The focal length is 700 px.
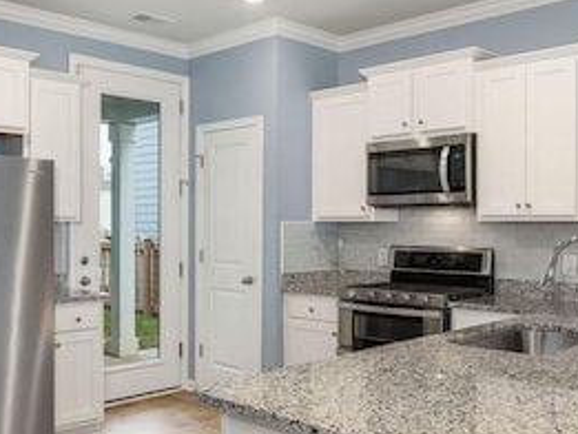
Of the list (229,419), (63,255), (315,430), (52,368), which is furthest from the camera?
(63,255)

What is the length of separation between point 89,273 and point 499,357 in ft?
10.4

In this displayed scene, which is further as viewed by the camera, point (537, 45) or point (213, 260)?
point (213, 260)

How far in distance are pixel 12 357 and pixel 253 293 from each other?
1.77 metres

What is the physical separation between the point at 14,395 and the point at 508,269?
9.47ft

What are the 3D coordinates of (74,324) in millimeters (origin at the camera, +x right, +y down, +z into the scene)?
(-1283, 641, 4110)

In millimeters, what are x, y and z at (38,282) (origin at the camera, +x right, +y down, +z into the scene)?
(-1320, 345, 3628)

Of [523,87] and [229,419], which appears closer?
[229,419]

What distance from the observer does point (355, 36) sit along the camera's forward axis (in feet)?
16.7

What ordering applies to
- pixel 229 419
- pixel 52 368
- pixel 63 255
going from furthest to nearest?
pixel 63 255
pixel 52 368
pixel 229 419

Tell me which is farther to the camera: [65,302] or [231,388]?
[65,302]

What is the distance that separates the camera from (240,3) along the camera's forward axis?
4374mm

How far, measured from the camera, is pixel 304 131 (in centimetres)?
497

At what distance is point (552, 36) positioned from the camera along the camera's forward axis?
13.6 feet

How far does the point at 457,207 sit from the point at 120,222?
7.55ft

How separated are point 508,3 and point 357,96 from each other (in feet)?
3.45

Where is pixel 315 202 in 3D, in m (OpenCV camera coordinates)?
(0.18, -0.10, 4.90)

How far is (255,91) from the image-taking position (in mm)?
4872

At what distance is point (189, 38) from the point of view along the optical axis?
515cm

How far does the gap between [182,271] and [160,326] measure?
444 mm

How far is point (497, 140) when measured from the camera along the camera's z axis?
404 cm

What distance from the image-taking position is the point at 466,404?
1.63m

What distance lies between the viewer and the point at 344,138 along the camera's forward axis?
4751mm
